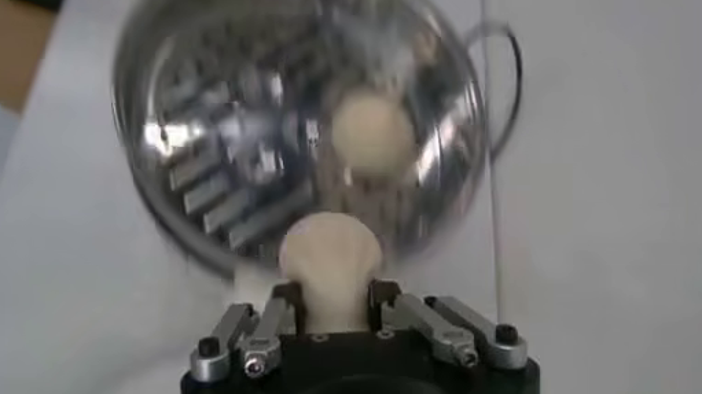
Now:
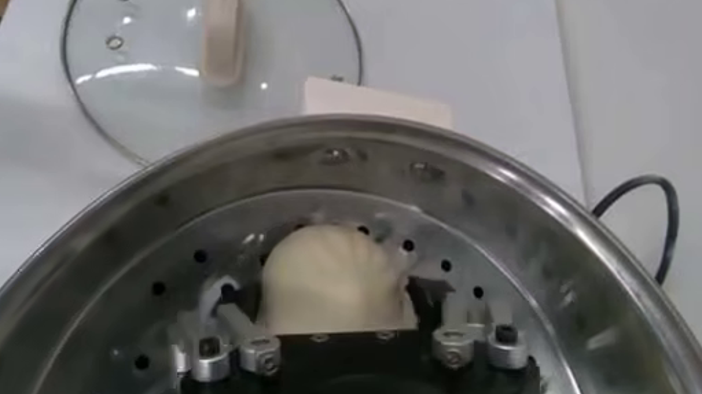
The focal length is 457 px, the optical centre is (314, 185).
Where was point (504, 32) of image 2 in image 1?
out of view
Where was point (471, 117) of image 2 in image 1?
hidden
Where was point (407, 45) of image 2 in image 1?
out of view
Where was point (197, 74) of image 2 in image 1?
out of view
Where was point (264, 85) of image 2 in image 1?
out of view
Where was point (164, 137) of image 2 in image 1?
hidden
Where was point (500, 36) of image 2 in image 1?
out of view
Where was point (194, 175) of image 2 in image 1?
out of view
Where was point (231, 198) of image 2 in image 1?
out of view
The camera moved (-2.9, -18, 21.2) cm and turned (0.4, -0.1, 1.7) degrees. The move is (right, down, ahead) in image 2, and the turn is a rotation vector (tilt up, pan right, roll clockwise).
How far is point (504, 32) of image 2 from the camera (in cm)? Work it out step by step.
Same point in image 1: out of view, so can't triangulate
Depth ~ 53.7 cm
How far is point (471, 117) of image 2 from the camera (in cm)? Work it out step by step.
Same point in image 1: hidden, so can't triangulate
Depth ~ 48.1 cm
